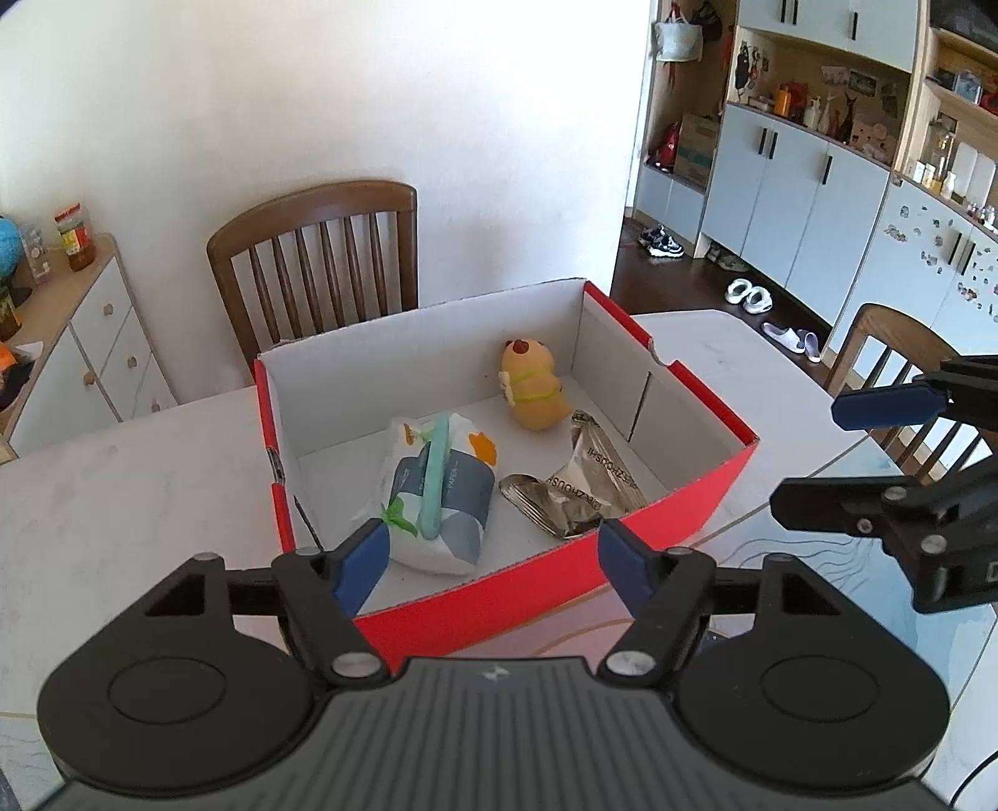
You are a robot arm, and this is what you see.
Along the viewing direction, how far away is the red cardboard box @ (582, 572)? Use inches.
It's 10.0 inches away.

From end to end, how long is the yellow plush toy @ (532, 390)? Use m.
That's around 0.078 metres.

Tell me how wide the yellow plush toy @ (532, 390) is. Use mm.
Around 44 millimetres, I'd say.

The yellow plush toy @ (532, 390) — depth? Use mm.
I'd say 371 millimetres.

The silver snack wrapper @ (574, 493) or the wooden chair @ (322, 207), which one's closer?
The silver snack wrapper.

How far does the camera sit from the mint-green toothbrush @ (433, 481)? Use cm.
I'd estimate 30.6 centimetres.

